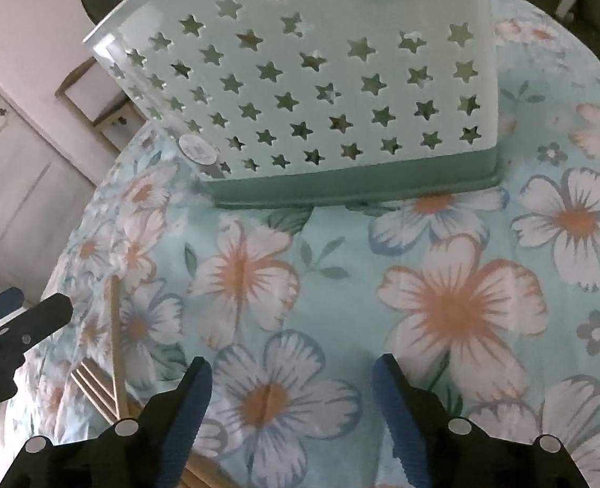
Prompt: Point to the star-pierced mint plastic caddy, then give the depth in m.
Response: (x=313, y=94), 0.123 metres

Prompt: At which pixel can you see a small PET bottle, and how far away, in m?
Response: Small PET bottle not found

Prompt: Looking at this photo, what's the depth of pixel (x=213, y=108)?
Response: Approx. 0.141 metres

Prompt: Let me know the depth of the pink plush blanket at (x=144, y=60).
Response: No pink plush blanket visible

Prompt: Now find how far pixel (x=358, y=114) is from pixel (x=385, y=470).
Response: Approx. 0.136 metres

